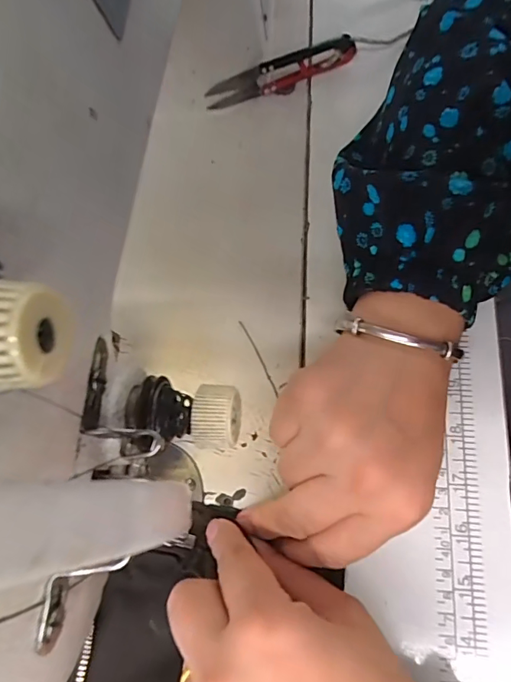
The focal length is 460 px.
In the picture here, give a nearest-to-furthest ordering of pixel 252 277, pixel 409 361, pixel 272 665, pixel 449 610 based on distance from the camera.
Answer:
pixel 272 665
pixel 409 361
pixel 449 610
pixel 252 277

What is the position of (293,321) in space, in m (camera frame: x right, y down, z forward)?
(0.023, -0.012, 0.283)

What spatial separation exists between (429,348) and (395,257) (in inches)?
1.82

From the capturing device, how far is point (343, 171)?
235mm

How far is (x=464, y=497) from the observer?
0.242 m

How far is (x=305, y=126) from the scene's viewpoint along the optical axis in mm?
317

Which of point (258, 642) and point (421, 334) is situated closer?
point (258, 642)

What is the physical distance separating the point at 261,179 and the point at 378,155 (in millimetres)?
84

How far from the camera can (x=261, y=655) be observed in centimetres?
16.0

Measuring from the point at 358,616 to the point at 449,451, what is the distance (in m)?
0.101

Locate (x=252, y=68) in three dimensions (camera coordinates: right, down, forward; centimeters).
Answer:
(-0.2, -17.7, 30.4)

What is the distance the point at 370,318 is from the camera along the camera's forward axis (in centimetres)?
21.9

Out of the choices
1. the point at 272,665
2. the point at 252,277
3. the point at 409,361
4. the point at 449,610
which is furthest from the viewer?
the point at 252,277

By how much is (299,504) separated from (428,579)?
90 mm

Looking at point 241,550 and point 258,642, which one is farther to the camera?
point 241,550

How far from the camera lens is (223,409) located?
14.0 cm

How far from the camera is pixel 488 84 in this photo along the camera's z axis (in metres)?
0.220

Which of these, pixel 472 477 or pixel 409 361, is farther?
pixel 472 477

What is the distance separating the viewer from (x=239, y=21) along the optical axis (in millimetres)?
276

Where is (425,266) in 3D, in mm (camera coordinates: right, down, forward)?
(80, -35, 215)

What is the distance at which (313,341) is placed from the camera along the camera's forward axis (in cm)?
28.0

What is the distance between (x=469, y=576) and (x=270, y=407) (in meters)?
0.135

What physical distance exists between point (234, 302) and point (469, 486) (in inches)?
6.73
